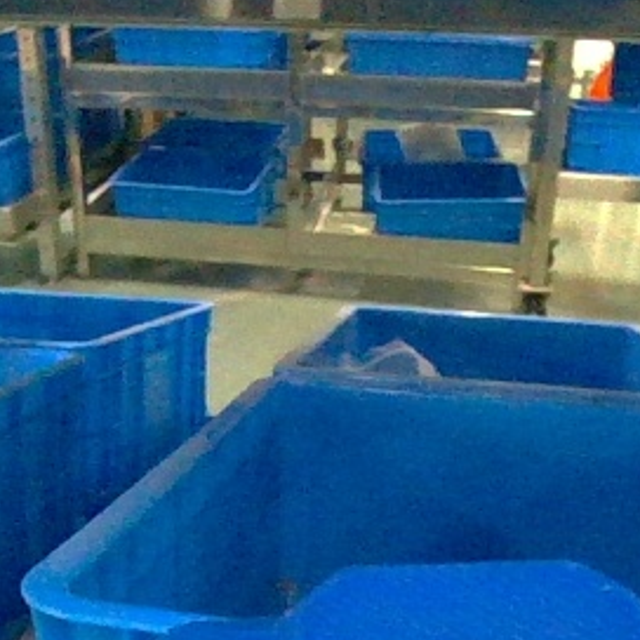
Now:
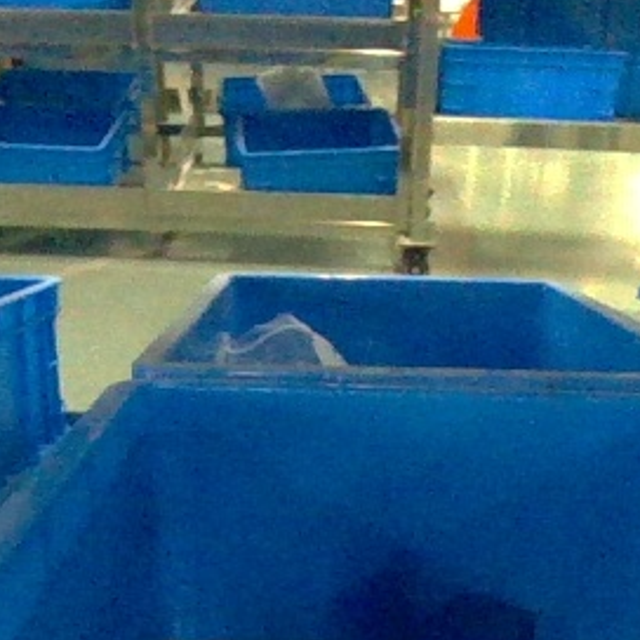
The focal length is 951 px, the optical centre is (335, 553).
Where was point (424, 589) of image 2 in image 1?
[487, 556]
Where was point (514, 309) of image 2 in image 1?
[595, 345]
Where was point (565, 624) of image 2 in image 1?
hidden
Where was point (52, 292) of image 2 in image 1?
[206, 315]
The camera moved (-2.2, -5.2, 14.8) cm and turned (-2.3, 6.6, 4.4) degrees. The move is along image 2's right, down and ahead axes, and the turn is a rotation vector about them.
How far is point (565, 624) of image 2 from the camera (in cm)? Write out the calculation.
In image 1: hidden, so can't triangulate
Estimated depth ≈ 54.7 cm
